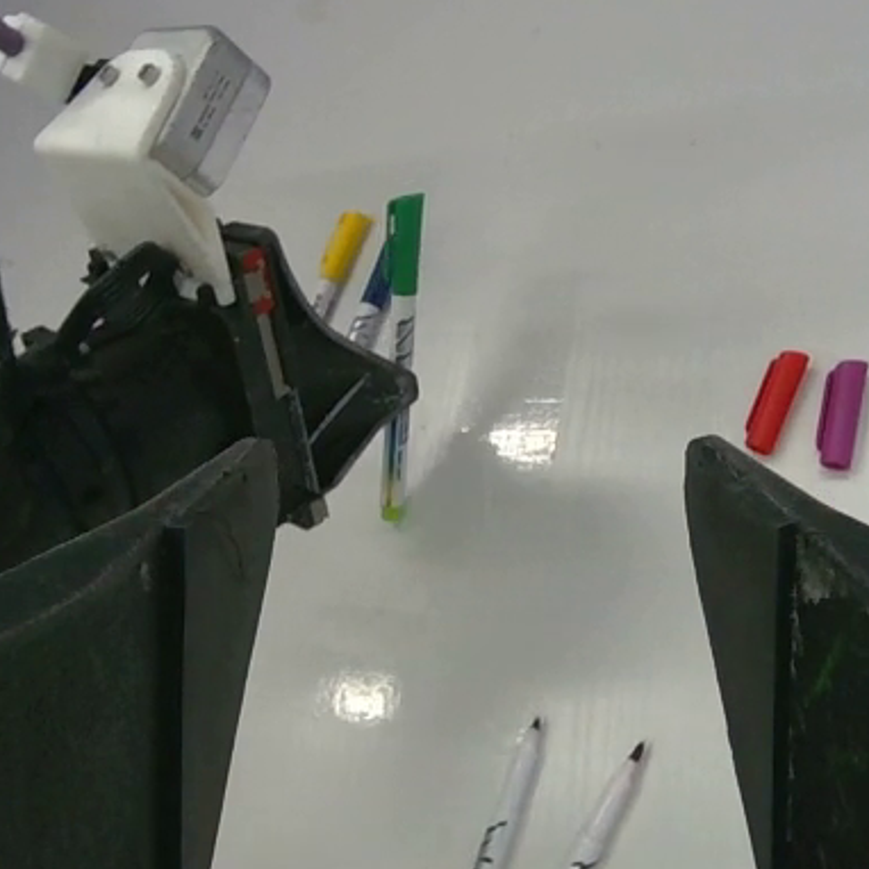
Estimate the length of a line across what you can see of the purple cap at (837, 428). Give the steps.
Actual span ~ 4.1 cm
Edges: (831, 466), (849, 361)
Span in the image = sqrt((849 - 831)**2 + (466 - 361)**2) = 107 px
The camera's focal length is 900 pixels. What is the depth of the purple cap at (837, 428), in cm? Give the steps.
Distance from the camera = focal length * actual span / span in the image = 900 * 4.1 / 107 = 34.5 cm
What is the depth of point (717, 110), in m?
0.423
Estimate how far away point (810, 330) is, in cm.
35.9
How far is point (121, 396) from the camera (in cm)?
24.8
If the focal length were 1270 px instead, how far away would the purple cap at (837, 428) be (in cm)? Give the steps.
Distance from the camera = focal length * actual span / span in the image = 1270 * 4.1 / 107 = 48.7 cm
